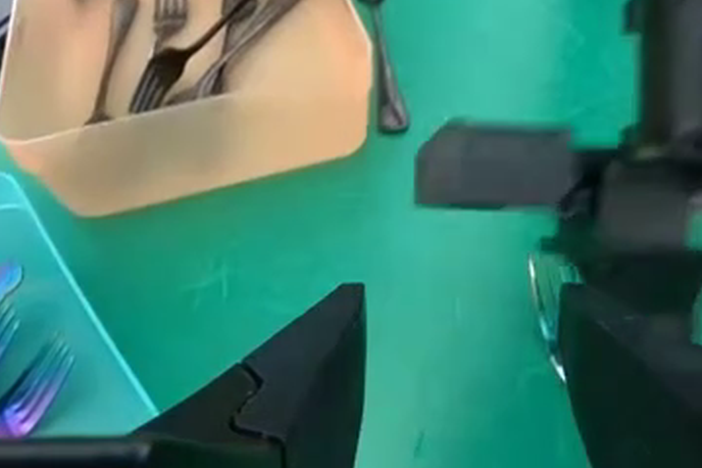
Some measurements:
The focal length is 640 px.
Measured only along the gripper's pointing direction, how far away from the fingertips is the blue fork near (12, 420)?
114 mm
How much should the hand move in the plane normal to the approach direction to point right at the blue fork near (12, 420)?
171 mm to the left, then 116 mm down
